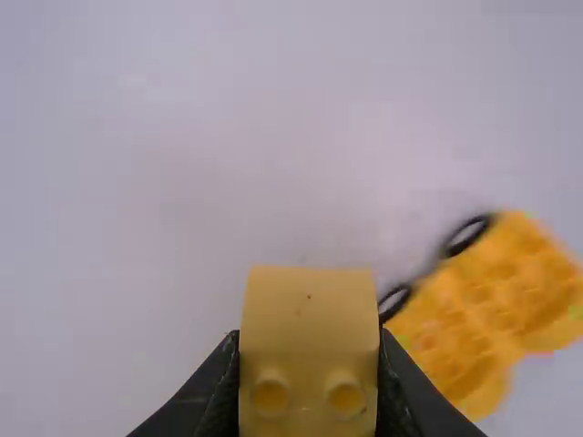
> I'm trying to tell which is farther from the camera, the spot at (476, 259) or the yellow block at (308, 338).
I think the spot at (476, 259).
> Not the pixel distance, the real one: how far is the spot at (226, 416) from the yellow block at (308, 338)? Measure in cm.
Close to 2.4 cm.
> Compute the depth of the spot at (134, 71) in camera coordinates. Measure in cm.
Maybe 20.0 cm.
> 40 cm — is the spot at (197, 330) closer than that to the camera?
Yep
> Depth to the spot at (526, 294), please. Measure in cm.
About 15.4 cm from the camera.
> Tell me if the spot at (481, 228) is nearer to the camera than 20 cm.
Yep
> If I'm looking through this camera, how far away is the spot at (473, 76)? Measure in cm.
17.8 cm from the camera.
> Looking at this photo, what's the depth of the spot at (226, 416)? Measure in cm.
The spot at (226, 416) sits about 7.6 cm away.
